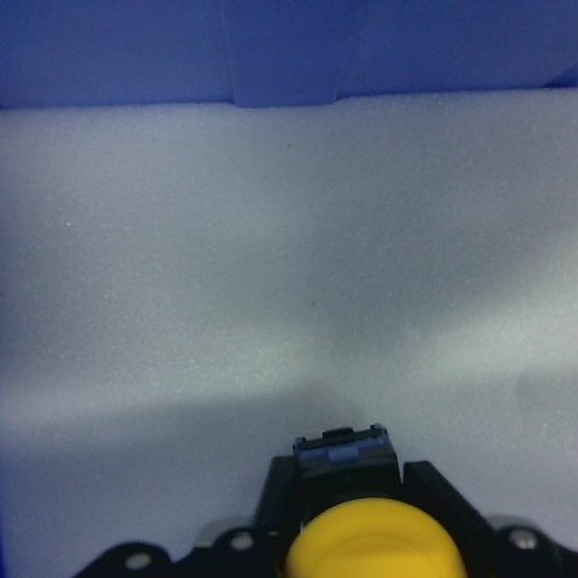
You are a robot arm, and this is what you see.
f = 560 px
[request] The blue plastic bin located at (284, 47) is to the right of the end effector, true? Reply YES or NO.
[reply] NO
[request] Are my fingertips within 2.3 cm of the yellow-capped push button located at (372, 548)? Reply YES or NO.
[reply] NO
